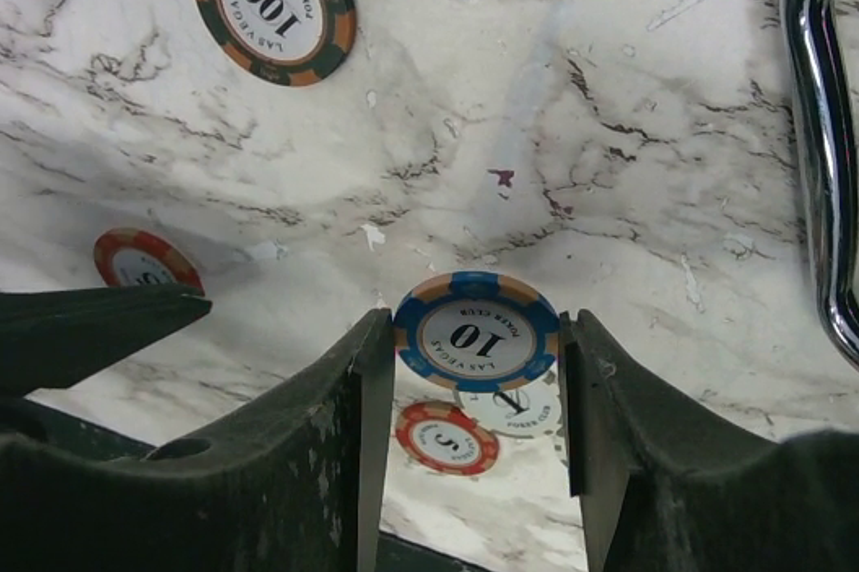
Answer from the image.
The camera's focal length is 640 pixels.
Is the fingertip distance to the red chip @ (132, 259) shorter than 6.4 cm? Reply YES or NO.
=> NO
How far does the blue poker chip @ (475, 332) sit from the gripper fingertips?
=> Around 0.4 cm to the blue poker chip @ (475, 332).
